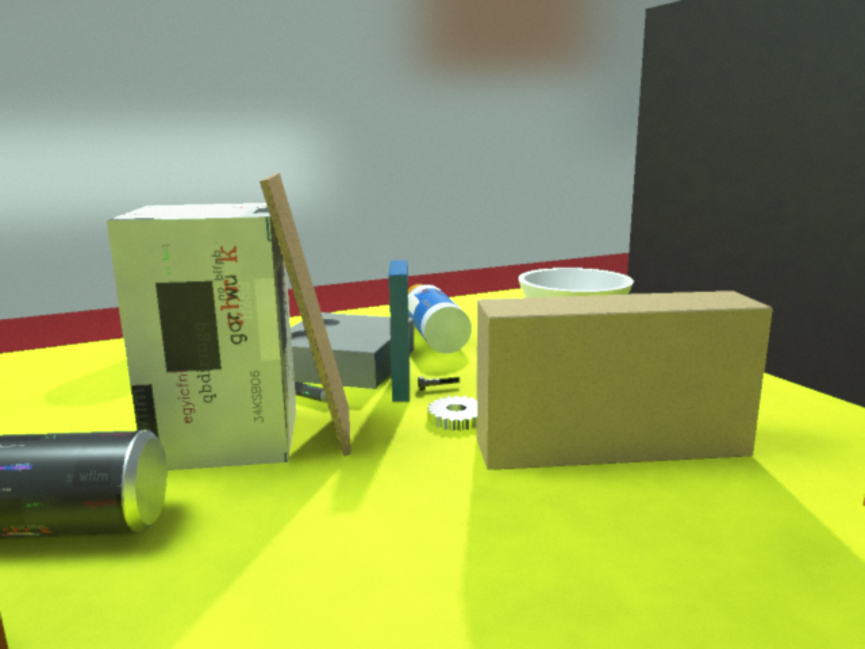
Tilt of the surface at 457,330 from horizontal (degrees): 90°
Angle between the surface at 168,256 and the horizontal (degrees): 90°
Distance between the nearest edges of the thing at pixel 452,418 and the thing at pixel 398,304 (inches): 1.0 inches
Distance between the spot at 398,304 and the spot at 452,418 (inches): 3.8 inches
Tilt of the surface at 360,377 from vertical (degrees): 0°
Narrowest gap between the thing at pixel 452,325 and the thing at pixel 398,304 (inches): 2.2 inches
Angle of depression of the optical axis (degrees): 16°
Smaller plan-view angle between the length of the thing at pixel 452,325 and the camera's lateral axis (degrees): 77°
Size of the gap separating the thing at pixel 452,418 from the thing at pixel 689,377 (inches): 0.6 inches
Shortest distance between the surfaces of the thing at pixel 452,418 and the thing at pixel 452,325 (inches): 5.1 inches
